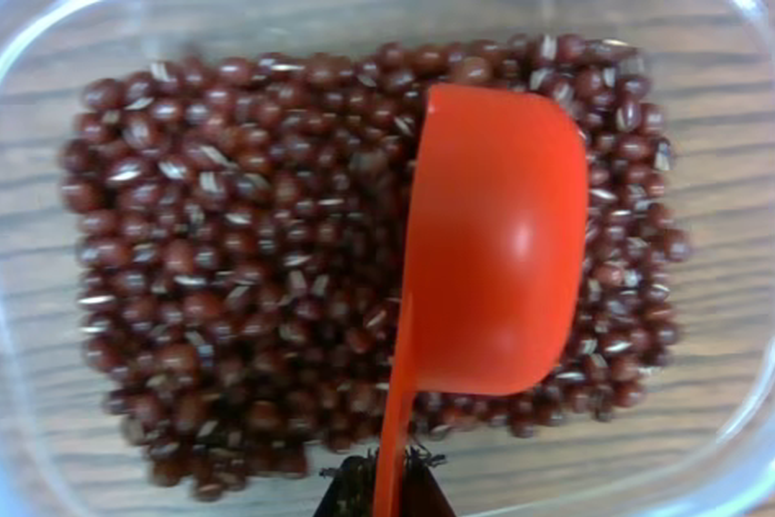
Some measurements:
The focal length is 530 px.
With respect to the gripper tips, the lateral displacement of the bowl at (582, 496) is 0.064 m to the right.
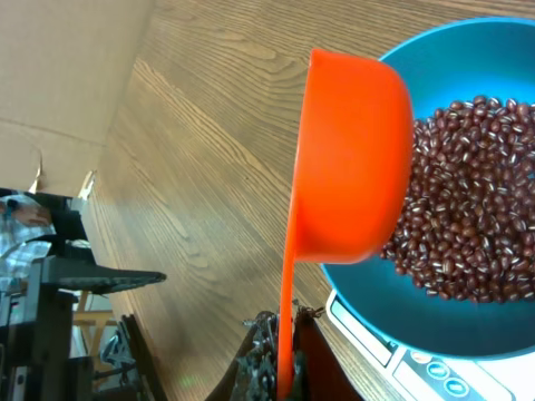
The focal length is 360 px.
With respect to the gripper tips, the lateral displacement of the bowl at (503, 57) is 0.108 m to the right.
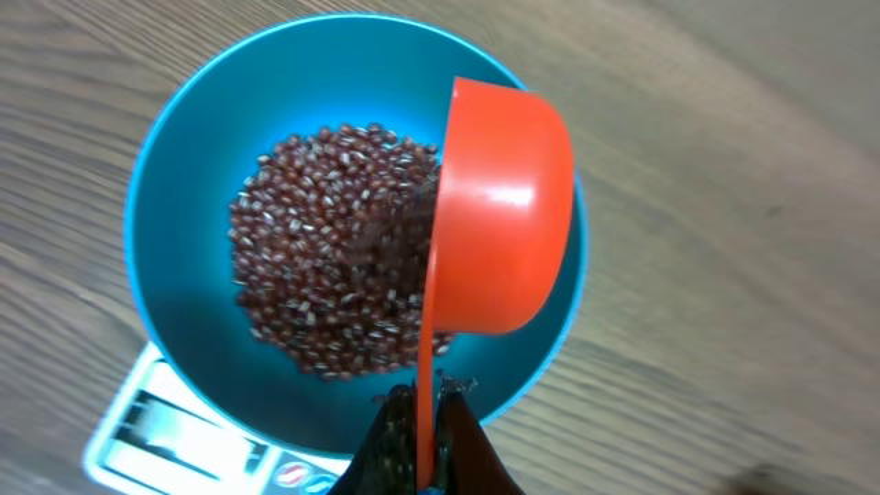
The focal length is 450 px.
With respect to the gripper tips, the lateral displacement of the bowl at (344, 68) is 0.041 m to the left.
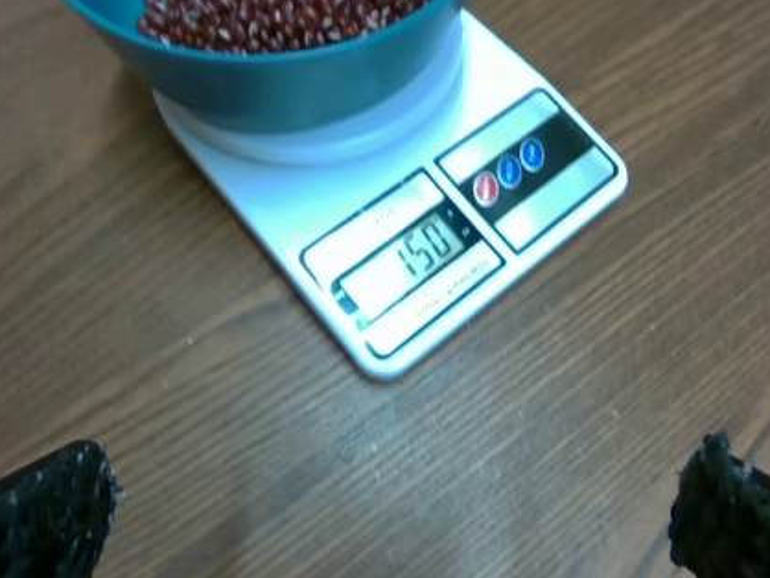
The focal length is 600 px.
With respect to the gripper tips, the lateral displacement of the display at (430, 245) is 0.011 m to the right.
